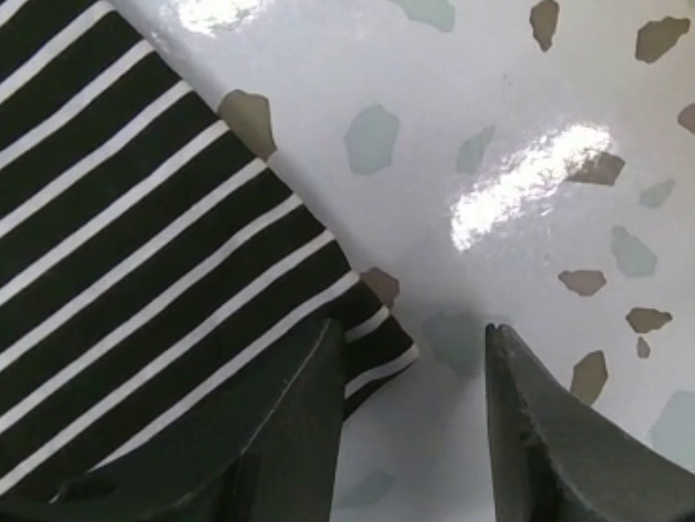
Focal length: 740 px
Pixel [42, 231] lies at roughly 15.0 cm from the camera.
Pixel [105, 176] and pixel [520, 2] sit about 8.8 cm from each other.
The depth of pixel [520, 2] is 14.3 cm.
